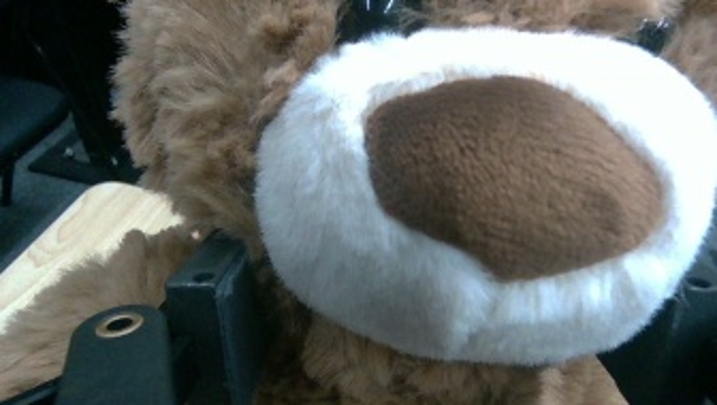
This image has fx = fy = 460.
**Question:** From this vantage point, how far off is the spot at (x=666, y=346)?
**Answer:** 6.9 centimetres.

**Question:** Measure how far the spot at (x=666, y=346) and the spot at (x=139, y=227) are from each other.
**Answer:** 46.8 centimetres.

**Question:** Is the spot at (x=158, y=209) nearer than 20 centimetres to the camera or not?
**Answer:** No.

